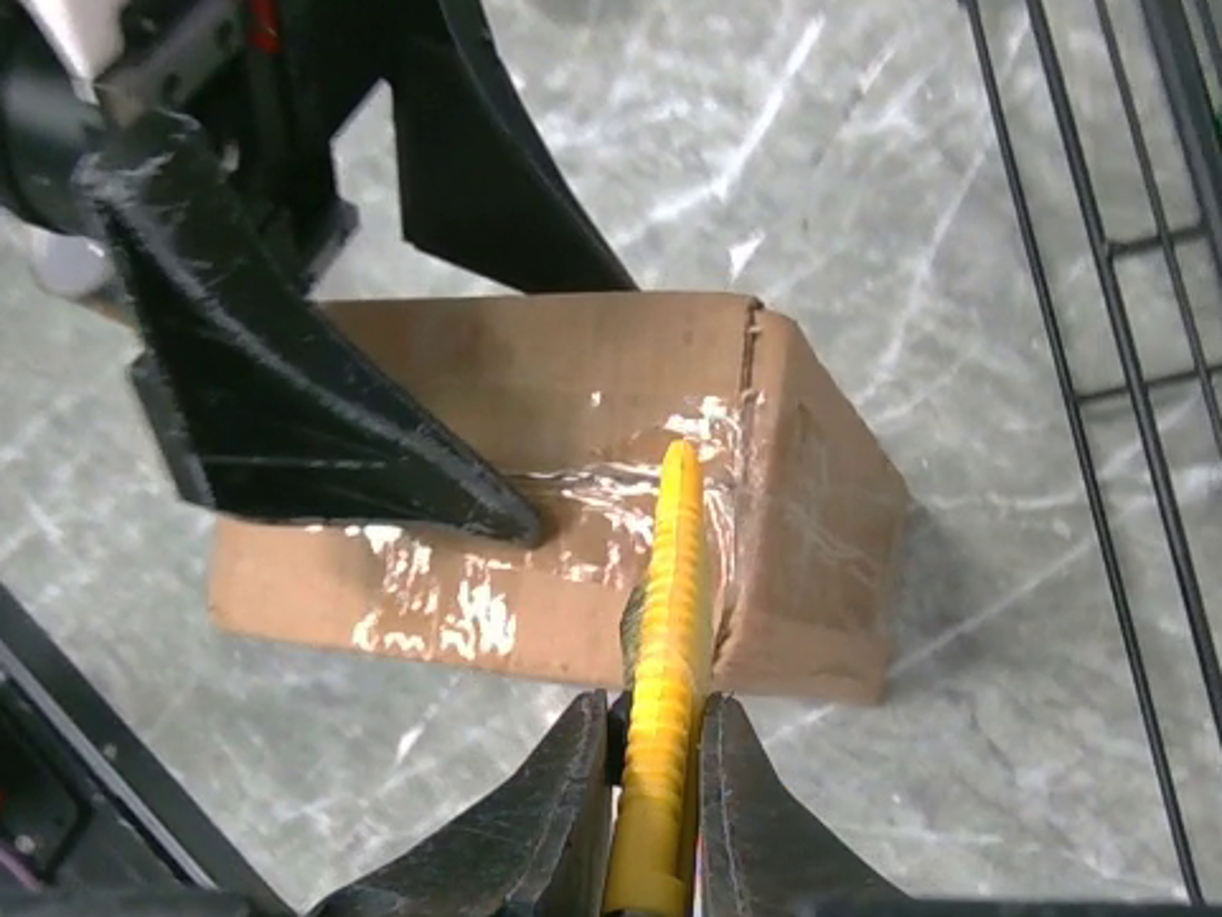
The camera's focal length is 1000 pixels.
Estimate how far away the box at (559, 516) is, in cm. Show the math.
Physical span ≈ 9.9 cm
Opposite edges: (550, 678), (573, 295)
Span in the image = √((573 - 550)² + (678 - 295)²) = 384 px
Depth = focal length × physical span / span in the image = 1000 × 9.9 / 384 = 25.8 cm
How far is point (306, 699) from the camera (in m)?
0.546
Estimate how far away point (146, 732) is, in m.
0.583
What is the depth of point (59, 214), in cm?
22.9
